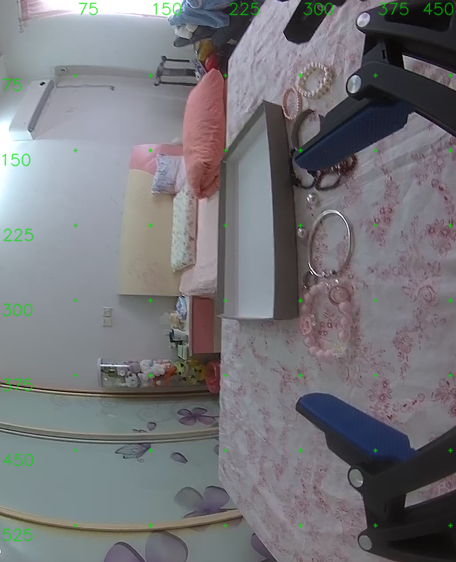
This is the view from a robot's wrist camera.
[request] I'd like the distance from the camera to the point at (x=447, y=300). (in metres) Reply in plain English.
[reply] The distance between the camera and the point at (x=447, y=300) comes out to 0.14 metres.
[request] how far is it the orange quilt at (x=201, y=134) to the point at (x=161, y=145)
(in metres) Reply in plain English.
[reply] The vector from the orange quilt at (x=201, y=134) to the point at (x=161, y=145) has a length of 1.35 metres.
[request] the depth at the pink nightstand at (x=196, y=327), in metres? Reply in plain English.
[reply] Judging by eye, the pink nightstand at (x=196, y=327) is 2.08 metres from the camera.
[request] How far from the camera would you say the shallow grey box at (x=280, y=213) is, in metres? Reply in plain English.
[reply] The shallow grey box at (x=280, y=213) appears at a camera distance of 0.32 metres.
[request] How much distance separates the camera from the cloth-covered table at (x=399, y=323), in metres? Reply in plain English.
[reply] From the viewpoint of this photo, the cloth-covered table at (x=399, y=323) is 0.18 metres away.
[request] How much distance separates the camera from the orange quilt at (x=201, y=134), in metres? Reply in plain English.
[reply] Measured from the camera, the orange quilt at (x=201, y=134) is 1.29 metres away.
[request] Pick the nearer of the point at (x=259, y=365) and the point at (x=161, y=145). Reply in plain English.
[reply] Comparing how far the point at (x=259, y=365) and the point at (x=161, y=145) are from the camera, the nearer is the point at (x=259, y=365).
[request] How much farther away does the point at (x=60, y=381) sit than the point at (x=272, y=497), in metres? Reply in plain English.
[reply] Along the optical axis, the point at (x=60, y=381) is offset behind the point at (x=272, y=497) by 1.63 metres.
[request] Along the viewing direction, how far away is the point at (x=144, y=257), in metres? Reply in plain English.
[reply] The point at (x=144, y=257) is at a depth of 2.27 metres.
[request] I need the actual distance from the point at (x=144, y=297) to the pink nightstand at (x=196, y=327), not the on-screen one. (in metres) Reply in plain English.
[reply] The estimated distance from the pink nightstand at (x=196, y=327) to the point at (x=144, y=297) is 0.59 metres.
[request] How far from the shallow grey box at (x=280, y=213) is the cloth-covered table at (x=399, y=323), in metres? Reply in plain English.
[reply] Taking depth into account, the cloth-covered table at (x=399, y=323) and the shallow grey box at (x=280, y=213) are 0.20 metres apart.
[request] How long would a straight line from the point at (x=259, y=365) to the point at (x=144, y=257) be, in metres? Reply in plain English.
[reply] The point at (x=259, y=365) and the point at (x=144, y=257) sit about 2.05 metres from each other.
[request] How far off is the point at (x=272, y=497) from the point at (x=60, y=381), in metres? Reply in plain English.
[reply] The point at (x=272, y=497) lies at a distance from the point at (x=60, y=381) of about 2.33 metres.
